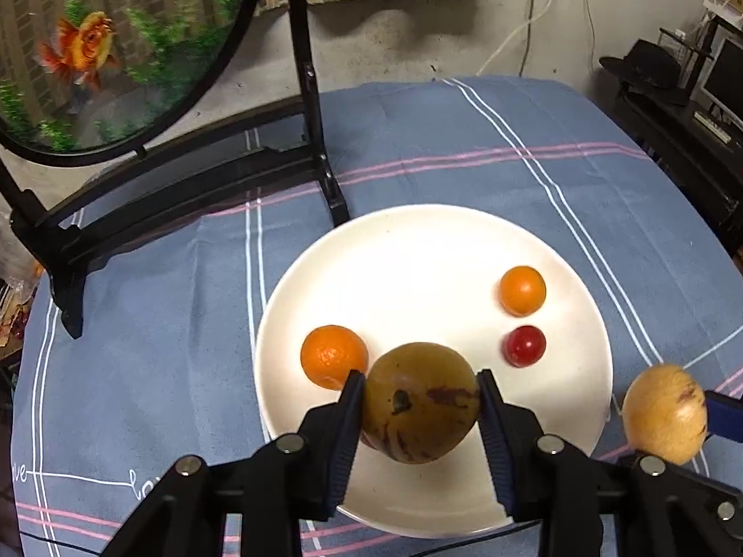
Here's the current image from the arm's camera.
Q1. What's the distance between the red cherry tomato located at x=524, y=345 and the brownish-yellow fruit located at x=419, y=402?
A1. Approximately 6.0 inches.

Q2. Out of the blue cloth located at x=476, y=155 and the white plate located at x=419, y=234, which one is the farther away?
A2. The blue cloth lies farther out.

Q3. In terms of distance to the camera, which is greater: the brownish-yellow fruit located at x=419, y=402 or the red cherry tomato located at x=524, y=345?
A3. The red cherry tomato, it's more distant.

